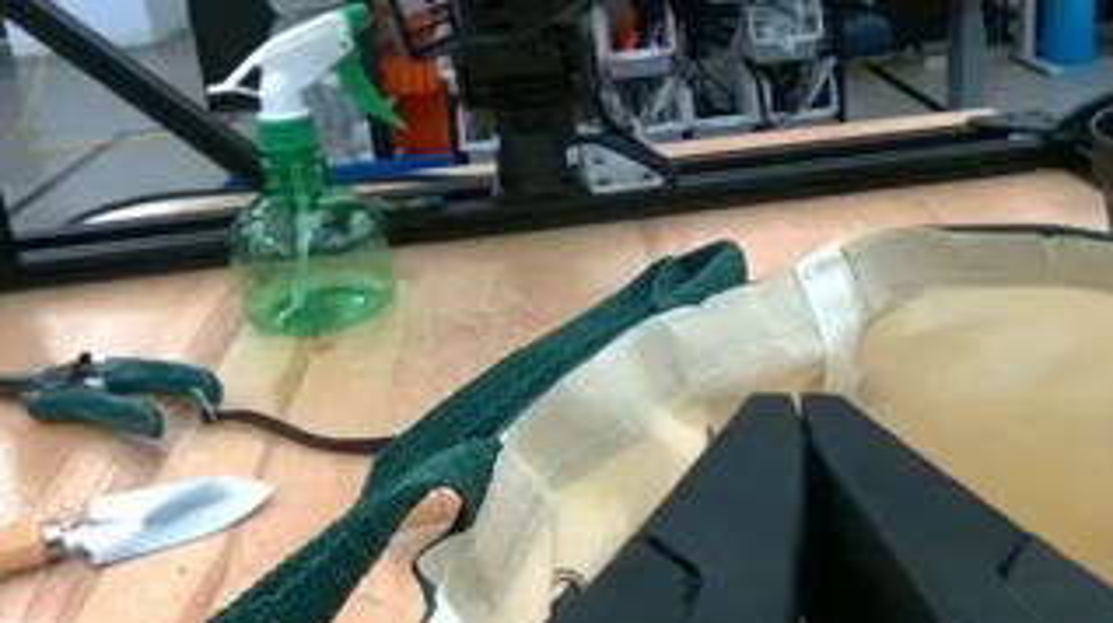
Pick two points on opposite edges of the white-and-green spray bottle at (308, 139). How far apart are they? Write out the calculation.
Physical size ≈ 16.4 cm
Opposite edges: (294, 26), (333, 331)
Size in pixels = √((333 − 294)² + (331 − 26)²) = 307 px
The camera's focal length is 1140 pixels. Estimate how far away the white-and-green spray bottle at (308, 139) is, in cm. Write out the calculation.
Distance from the camera = focal length × physical size ÷ size in pixels = 1140 × 16.4 ÷ 307 = 60.9 cm
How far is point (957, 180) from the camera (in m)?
0.78
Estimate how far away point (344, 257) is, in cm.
61.6
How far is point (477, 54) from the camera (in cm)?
71.1
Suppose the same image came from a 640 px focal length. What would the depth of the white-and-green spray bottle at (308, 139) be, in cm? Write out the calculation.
Distance from the camera = focal length × physical size ÷ size in pixels = 640 × 16.4 ÷ 307 = 34.2 cm
